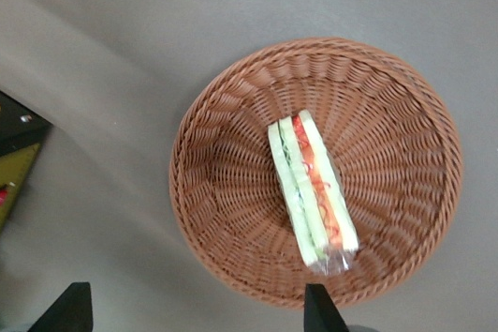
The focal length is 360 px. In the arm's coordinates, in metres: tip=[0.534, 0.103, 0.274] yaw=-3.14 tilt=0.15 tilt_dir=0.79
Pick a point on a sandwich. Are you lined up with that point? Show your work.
Sandwich: at (312, 193)
Spot straight below the gripper: (240, 156)
Gap right in the picture ≈ 0.071 m
Gap up in the picture ≈ -0.015 m
Picture right, in the arm's axes = (cos(yaw), sin(yaw)) = (cos(-3.14), sin(-3.14)) = (-1.000, -0.002)
Picture up, in the arm's axes = (-sin(yaw), cos(yaw)) = (0.002, -1.000)
Move = gap right × picture right + gap up × picture up = 0.071 × (-1.000, -0.002) + (-0.015) × (0.002, -1.000) = (-0.071, 0.015) m
Goal = tip + move = (0.534, 0.103) + (-0.071, 0.015) = (0.463, 0.118) m
Length of the move = √((-0.071)² + 0.015²) = 0.073 m
Lined up (within 0.02 m)? 0.073 ≥ 0.02, so no
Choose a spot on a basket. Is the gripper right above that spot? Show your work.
Basket: at (394, 121)
Spot straight below the gripper: (240, 156)
Gap right in the picture ≈ 0.165 m
Gap up in the picture ≈ 0.040 m
Picture right, in the arm's axes = (cos(yaw), sin(yaw)) = (cos(-3.14), sin(-3.14)) = (-1.000, -0.002)
Picture up, in the arm's axes = (-sin(yaw), cos(yaw)) = (0.002, -1.000)
Move = gap right × picture right + gap up × picture up = 0.165 × (-1.000, -0.002) + 0.040 × (0.002, -1.000) = (-0.165, -0.040) m
Goal = tip + move = (0.534, 0.103) + (-0.165, -0.040) = (0.369, 0.063) m
Length of the move = √((-0.165)² + (-0.040)²) = 0.170 m
Lined up (within 0.02 m)? 0.170 ≥ 0.02, so no
